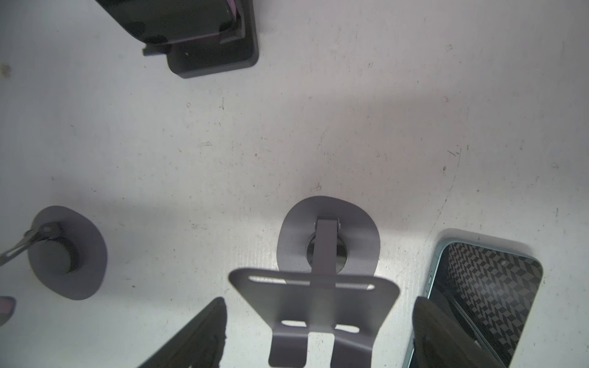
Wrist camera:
distance from camera to the point at (463,146)? Measure in centimetres. Return JSON.
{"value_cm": 14.9}
How far into the scene is the point at (326,190), counting from the camera? Measure in centimetres. Return JSON.
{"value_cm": 16.2}
Need depth of the point at (424,354) from the camera. Measure in centimetres. Return JSON.
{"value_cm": 7.9}
I need to know: is the point at (363,345) nearer the camera than the point at (511,134) is? Return JSON.
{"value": true}
Check: the point at (319,176) nearer than 30 cm to camera? Return JSON.
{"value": true}
What is the distance between the point at (463,146) and the point at (363,345), measured point to point? Measure in centimetres. Return JSON.
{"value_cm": 14.1}
Along the viewing direction, how far away is the point at (252,17)? Measure in centimetres. Return JSON.
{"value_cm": 15.0}
